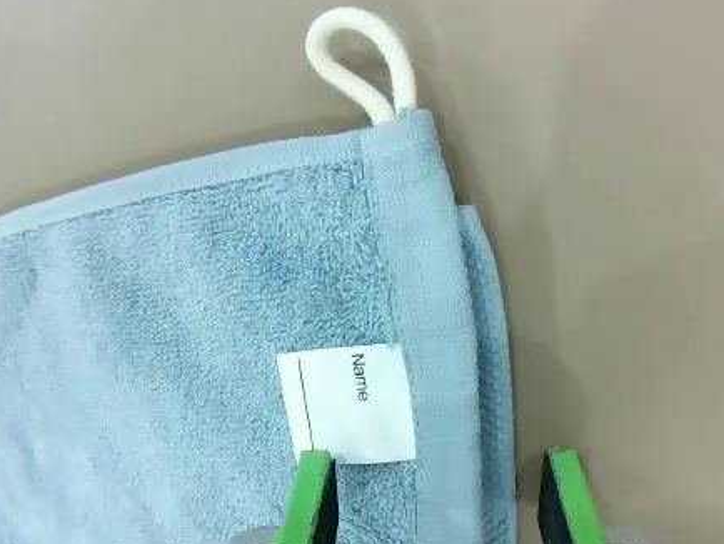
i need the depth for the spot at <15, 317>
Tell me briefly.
The camera sees the spot at <15, 317> at a depth of 7.9 in.
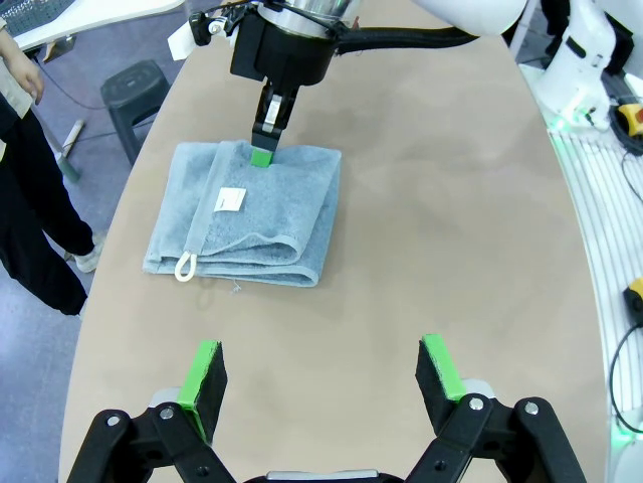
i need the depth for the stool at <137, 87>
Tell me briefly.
The camera sees the stool at <137, 87> at a depth of 47.9 in.
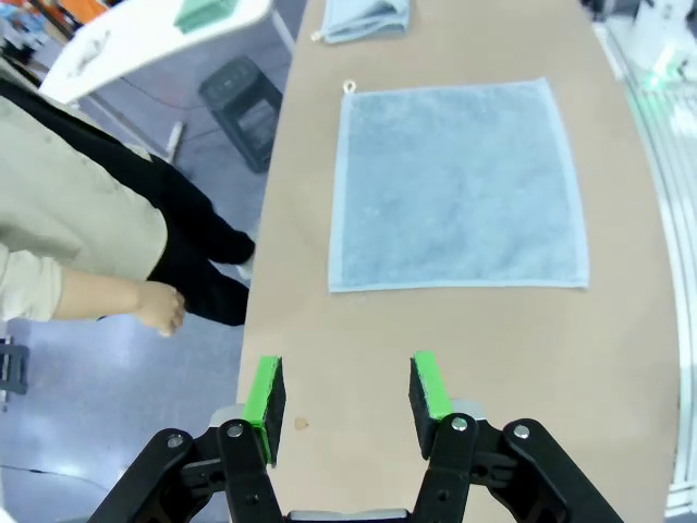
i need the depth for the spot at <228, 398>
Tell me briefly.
The camera sees the spot at <228, 398> at a depth of 59.5 in.
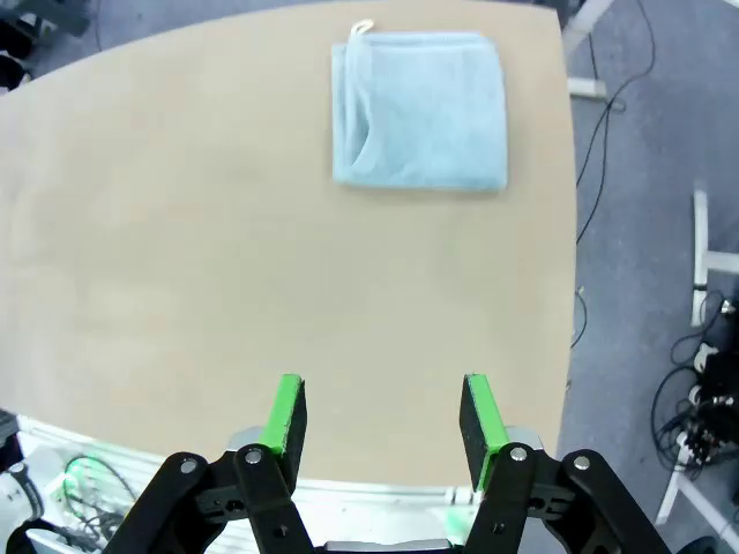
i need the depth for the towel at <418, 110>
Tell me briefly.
The camera sees the towel at <418, 110> at a depth of 15.8 in.
